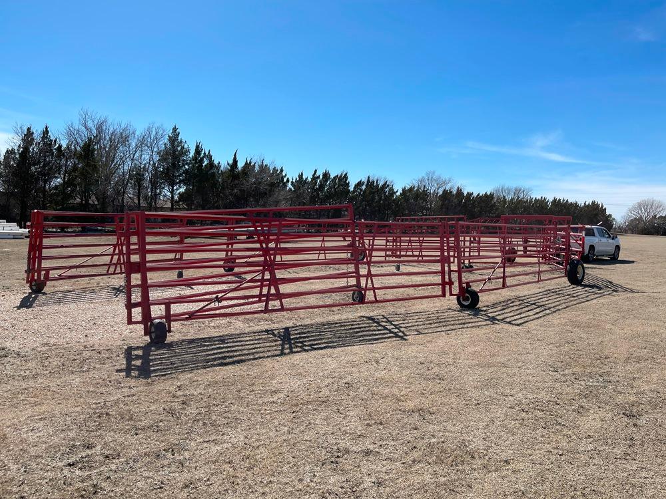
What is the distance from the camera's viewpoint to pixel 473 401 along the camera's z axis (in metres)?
4.07

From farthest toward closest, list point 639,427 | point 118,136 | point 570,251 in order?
point 118,136 → point 570,251 → point 639,427

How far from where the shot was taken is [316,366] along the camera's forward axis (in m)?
4.96

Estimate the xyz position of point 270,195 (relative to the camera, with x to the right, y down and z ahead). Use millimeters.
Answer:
(-6855, -5840, 47281)

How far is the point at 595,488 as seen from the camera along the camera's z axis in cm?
282

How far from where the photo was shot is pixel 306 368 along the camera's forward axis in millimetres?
4891

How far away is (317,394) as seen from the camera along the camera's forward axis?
4.20m

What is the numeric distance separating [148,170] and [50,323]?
130 feet

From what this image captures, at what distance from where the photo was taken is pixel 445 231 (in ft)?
28.5

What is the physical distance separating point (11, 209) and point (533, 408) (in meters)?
49.2

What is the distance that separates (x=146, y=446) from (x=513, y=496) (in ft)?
8.41

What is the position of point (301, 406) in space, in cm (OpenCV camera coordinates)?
(-29, 142, 393)

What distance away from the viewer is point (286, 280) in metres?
7.03

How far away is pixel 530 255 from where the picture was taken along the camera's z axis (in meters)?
10.9

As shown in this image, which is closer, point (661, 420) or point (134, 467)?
point (134, 467)

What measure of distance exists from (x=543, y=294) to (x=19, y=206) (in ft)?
149

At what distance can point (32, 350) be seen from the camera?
5.43 meters

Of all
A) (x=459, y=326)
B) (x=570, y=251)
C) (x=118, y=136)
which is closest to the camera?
(x=459, y=326)

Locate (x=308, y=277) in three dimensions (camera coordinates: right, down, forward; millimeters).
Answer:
(-409, 463, 7102)

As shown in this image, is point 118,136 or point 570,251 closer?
point 570,251

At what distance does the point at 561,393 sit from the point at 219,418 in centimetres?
328

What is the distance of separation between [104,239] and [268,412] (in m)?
25.1
